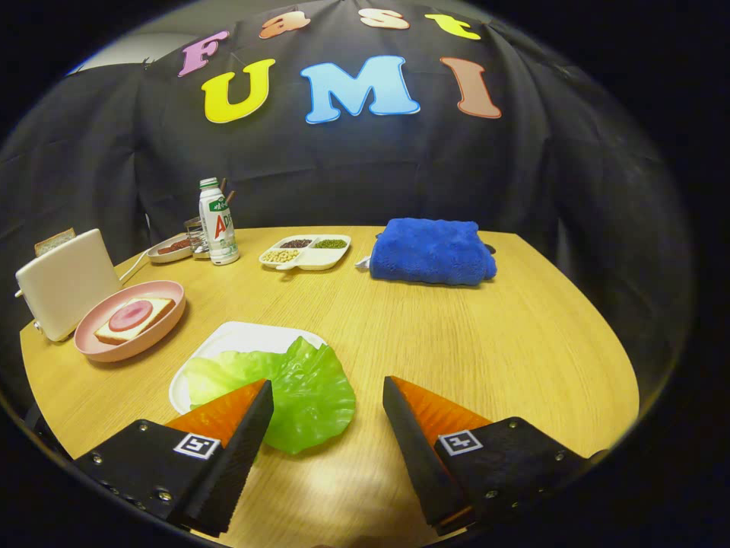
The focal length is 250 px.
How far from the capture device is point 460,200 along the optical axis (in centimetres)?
71.7

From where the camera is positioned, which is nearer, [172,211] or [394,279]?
[394,279]

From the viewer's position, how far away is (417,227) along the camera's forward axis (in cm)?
40.6

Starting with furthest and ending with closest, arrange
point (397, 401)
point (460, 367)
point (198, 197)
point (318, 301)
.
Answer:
point (198, 197) > point (318, 301) > point (460, 367) > point (397, 401)

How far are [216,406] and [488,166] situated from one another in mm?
869

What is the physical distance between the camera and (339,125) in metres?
0.633

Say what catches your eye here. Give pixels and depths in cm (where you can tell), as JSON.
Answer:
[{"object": "bread slice", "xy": [55, 241]}, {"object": "green lettuce leaf", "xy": [285, 388], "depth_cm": 15.8}, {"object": "small dish", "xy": [168, 249]}, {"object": "white tray", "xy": [239, 339], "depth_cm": 24.0}, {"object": "pink plate", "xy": [91, 346]}, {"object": "white bottle", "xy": [217, 222], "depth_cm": 42.5}]

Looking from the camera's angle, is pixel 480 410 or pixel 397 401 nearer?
pixel 397 401

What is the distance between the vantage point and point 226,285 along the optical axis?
0.378 meters

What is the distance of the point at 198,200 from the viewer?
0.760 m

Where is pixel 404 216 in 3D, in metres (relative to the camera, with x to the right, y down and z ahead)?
(0.128, -0.206, 0.757)

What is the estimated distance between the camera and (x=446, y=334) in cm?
25.2

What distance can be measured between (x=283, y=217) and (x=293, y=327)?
24.23 inches

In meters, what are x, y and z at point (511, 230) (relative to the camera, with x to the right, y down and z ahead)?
(0.510, -0.172, 0.744)

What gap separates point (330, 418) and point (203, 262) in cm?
51.1

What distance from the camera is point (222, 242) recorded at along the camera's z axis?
1.464 ft

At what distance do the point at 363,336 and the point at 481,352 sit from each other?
0.126 metres

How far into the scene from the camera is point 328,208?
764mm
